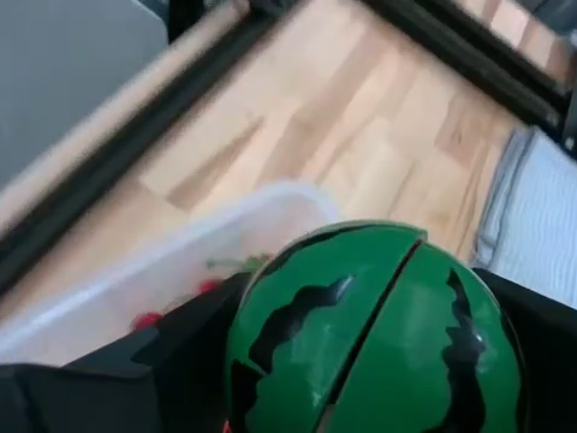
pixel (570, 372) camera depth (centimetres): 6.3
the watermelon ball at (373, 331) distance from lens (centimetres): 6.4
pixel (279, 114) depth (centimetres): 32.9
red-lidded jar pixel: No red-lidded jar in view
